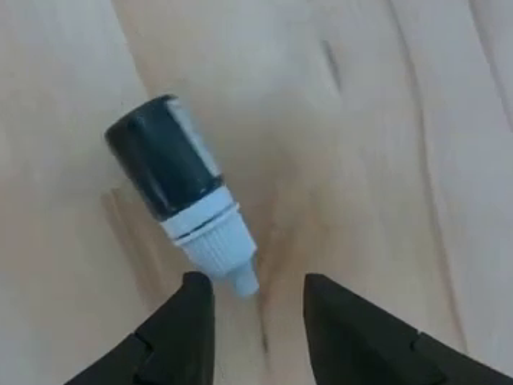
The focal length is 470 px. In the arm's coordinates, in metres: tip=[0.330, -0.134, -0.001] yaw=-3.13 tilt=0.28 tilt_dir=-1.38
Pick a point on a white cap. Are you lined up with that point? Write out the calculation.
White cap: pixel (216, 237)
Spot straight below the gripper: (259, 285)
Offset right in the image ≈ -0.010 m
Offset up in the image ≈ 0.014 m
Image right, in the arm's axes = (cos(yaw), sin(yaw)) = (cos(-3.13), sin(-3.13)) = (-1.000, -0.012)
Image up, in the arm's axes = (-sin(yaw), cos(yaw)) = (0.012, -1.000)
Move = offset right × image right + offset up × image up = -0.010 × (-1.000, -0.012) + 0.014 × (0.012, -1.000) = (0.010, -0.014) m
New position = tip + move = (0.330, -0.134) + (0.010, -0.014) = (0.340, -0.148) m
Distance to move = √(0.010² + (-0.014)²) = 0.017 m
Lined up (within 0.02 m)? 0.017 < 0.02, so yes
